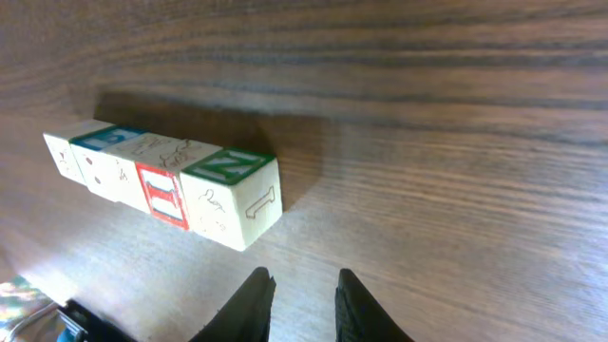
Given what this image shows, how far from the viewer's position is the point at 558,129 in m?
0.08

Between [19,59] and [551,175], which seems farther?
[19,59]

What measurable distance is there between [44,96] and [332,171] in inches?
9.57

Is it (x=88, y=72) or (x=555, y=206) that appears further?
(x=88, y=72)

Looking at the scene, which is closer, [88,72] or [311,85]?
[311,85]

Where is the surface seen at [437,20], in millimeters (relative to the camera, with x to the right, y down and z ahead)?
(37, -41, 83)

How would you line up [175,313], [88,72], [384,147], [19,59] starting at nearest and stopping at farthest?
[384,147]
[88,72]
[19,59]
[175,313]

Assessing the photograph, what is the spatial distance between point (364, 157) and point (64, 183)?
0.31 meters

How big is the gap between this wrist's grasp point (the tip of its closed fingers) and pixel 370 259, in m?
0.05

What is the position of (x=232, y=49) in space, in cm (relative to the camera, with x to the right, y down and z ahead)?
(-2.8, -4.8, 12.3)

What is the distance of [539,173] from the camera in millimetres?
86

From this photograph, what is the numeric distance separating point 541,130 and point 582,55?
19 millimetres

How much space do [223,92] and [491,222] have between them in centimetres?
11.4

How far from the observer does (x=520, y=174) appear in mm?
88

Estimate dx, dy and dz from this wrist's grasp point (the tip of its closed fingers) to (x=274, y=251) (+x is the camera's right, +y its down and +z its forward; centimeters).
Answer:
(-1.4, 0.8, 6.9)

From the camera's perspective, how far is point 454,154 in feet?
0.31

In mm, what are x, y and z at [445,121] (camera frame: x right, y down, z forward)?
(44, -15, 93)

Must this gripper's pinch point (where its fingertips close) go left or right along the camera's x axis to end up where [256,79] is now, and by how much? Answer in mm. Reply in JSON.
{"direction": "left", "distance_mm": 17}

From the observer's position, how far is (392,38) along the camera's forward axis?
0.09 meters

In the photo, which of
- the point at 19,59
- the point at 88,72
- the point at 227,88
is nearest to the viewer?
the point at 227,88

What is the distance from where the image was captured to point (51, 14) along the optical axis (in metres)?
0.18

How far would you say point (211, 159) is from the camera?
137mm

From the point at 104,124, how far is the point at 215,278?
12.3cm

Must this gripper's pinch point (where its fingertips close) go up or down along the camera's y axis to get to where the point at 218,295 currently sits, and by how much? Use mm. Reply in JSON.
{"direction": "down", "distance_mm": 55}

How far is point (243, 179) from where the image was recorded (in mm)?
118

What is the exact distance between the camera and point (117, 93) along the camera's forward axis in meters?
0.18

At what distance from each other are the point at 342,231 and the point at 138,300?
0.29m
